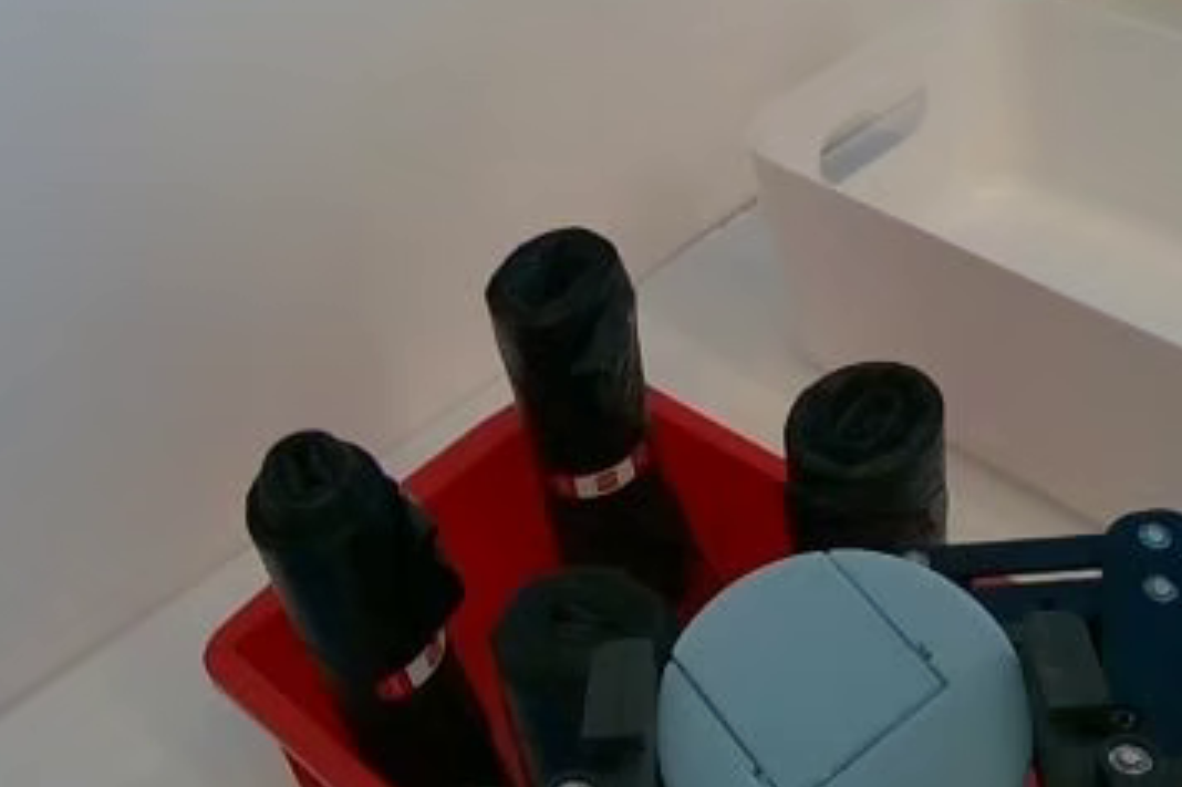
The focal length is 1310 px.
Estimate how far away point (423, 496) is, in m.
0.471
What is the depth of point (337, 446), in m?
0.354
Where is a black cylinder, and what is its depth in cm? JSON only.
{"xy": [868, 420], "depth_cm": 35.1}
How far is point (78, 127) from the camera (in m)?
0.430
